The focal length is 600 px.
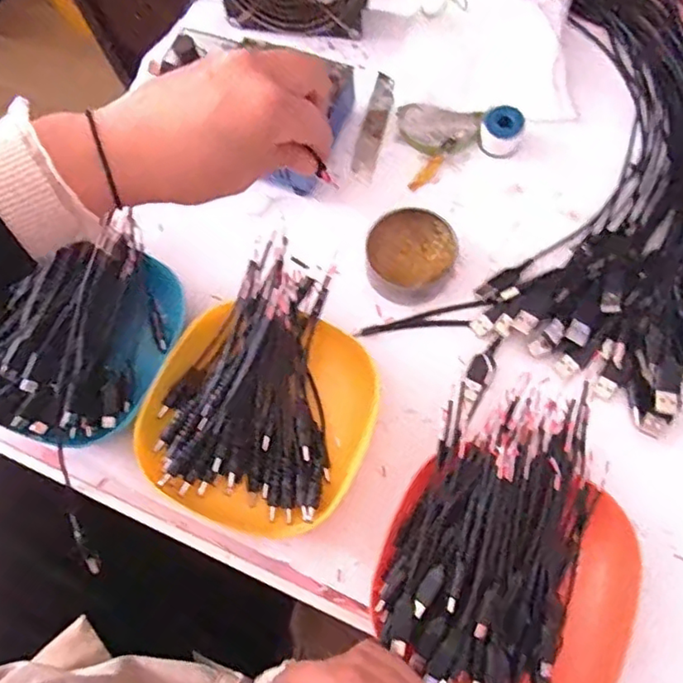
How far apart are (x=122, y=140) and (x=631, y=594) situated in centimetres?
35.0

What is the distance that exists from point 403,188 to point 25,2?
118.1cm

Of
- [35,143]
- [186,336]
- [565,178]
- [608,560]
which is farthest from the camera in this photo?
[565,178]

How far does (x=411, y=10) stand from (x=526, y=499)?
0.408m

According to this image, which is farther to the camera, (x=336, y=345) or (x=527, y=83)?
(x=527, y=83)

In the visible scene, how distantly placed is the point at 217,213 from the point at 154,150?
0.182 m

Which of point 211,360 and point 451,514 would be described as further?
point 211,360

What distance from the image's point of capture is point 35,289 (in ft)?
1.316

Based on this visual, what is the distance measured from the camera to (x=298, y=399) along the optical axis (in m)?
0.386

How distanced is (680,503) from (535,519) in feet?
0.334

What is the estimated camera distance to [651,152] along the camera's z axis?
0.444 m

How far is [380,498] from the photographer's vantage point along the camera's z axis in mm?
384

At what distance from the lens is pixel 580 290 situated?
403mm

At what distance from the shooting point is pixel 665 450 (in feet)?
1.237

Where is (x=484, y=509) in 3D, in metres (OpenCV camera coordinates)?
(0.081, 0.095, 0.336)

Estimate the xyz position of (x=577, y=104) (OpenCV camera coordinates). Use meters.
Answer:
(0.183, -0.184, 0.464)

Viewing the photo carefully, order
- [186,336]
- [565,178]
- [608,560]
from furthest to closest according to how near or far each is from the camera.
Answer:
[565,178]
[186,336]
[608,560]

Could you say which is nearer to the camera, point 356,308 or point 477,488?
point 477,488

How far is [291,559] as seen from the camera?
1.227 ft

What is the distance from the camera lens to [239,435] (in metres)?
0.378

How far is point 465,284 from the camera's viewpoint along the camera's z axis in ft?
1.397

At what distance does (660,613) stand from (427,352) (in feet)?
0.684

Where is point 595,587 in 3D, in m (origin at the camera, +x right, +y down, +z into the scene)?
(0.144, 0.139, 0.338)
